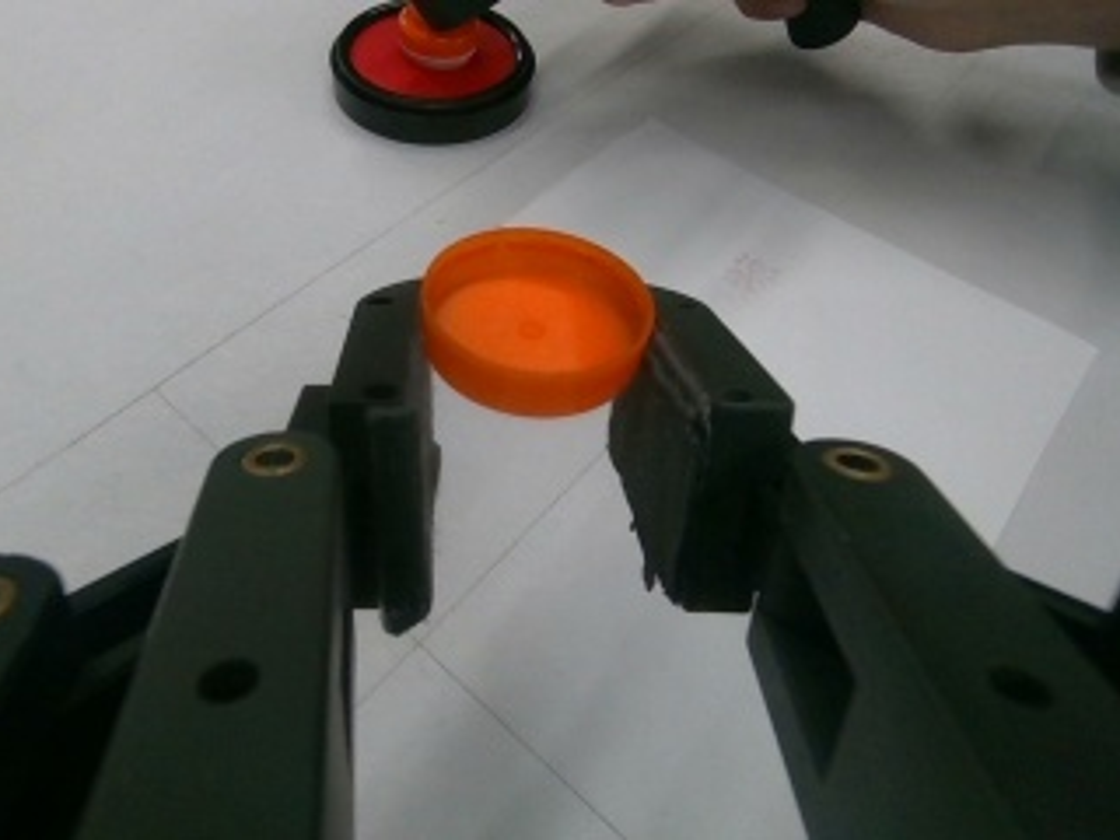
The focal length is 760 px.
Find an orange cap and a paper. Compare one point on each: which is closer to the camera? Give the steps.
Orange cap: at (537, 306), depth ≈ 11.4 cm
Paper: at (918, 369), depth ≈ 19.8 cm
Compare the depths: 11.4 < 19.8
Closer to the camera: orange cap
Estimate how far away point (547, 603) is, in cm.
15.7
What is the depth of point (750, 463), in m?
0.085
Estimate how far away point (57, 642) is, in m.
0.063
